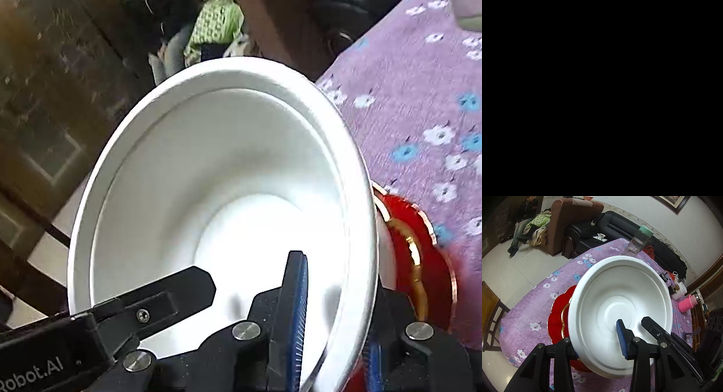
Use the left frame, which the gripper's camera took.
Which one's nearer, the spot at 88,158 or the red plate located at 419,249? The red plate located at 419,249.
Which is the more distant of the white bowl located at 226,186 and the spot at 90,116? The spot at 90,116.
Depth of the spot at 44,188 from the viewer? 2756 millimetres.
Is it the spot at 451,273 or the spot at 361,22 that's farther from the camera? The spot at 361,22.
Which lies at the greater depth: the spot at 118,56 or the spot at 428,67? The spot at 118,56.
